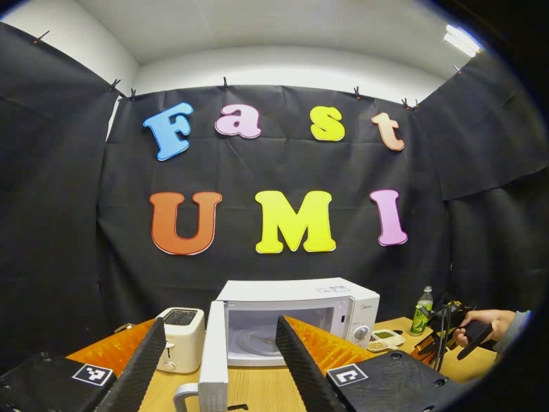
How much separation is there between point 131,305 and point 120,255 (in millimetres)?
239

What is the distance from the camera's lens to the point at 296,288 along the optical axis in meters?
0.525

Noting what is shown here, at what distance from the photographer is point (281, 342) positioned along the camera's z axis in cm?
12.6

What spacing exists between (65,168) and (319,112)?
1.183 meters

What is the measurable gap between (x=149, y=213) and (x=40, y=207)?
17.57 inches

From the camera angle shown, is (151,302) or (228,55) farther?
(228,55)

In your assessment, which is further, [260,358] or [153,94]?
[153,94]

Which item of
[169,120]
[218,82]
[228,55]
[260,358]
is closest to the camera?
[260,358]

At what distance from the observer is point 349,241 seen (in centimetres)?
88.4

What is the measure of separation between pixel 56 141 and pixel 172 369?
3.141 ft

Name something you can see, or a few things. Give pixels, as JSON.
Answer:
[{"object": "wooden table", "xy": [266, 403]}, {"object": "green bottle", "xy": [421, 310]}]

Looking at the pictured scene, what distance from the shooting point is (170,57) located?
1.484 meters

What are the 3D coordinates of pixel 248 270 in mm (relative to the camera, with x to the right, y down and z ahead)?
(-92, 274, 806)

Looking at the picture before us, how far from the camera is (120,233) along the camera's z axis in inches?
29.25

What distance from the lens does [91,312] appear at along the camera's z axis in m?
0.557

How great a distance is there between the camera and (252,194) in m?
0.891

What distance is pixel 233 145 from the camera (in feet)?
3.039

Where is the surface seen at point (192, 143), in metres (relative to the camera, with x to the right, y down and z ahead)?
(-0.348, -0.318, 0.905)
